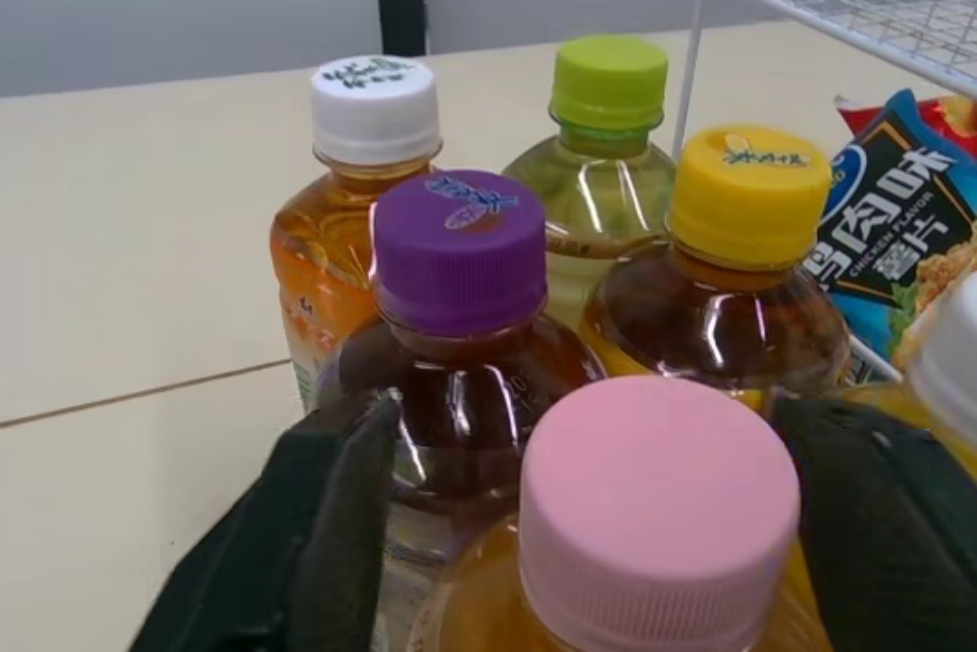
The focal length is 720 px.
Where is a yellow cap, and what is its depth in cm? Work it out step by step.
Position in the image: (750, 191)
Edge pixels: (676, 175), (819, 216)
Size in the image = sqrt((819 - 676)**2 + (216 - 175)**2) = 149 px
Real size ~ 2.6 cm
Depth = focal length * real size / size in the image = 720 * 2.6 / 149 = 12.6 cm
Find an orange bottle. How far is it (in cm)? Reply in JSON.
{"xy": [375, 104], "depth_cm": 15.1}
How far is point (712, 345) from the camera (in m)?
0.14
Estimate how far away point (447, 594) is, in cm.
11.0
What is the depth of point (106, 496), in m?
0.26
